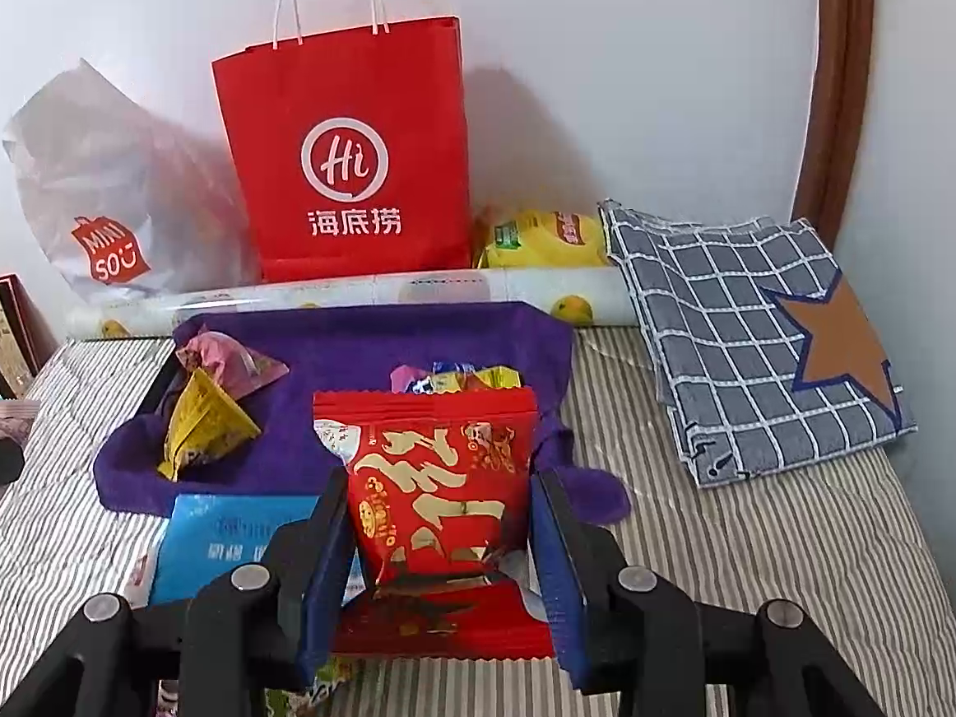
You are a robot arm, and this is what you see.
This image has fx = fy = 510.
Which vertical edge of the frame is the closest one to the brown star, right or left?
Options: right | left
right
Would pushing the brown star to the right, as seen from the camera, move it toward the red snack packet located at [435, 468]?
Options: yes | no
no
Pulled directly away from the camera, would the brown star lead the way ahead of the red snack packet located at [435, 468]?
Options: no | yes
yes
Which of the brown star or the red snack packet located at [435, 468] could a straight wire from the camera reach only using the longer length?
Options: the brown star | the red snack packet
the brown star
